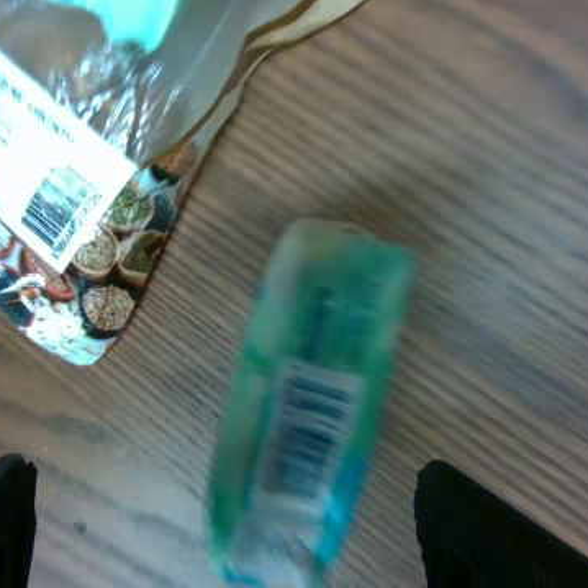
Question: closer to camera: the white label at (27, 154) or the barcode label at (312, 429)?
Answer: The barcode label is the nearer one.

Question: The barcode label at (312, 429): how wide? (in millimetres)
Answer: 15 millimetres, roughly.

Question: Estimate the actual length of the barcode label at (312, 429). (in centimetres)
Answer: I make the barcode label at (312, 429) about 2.8 centimetres.

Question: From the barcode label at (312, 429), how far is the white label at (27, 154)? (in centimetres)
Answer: They're about 9.7 centimetres apart.

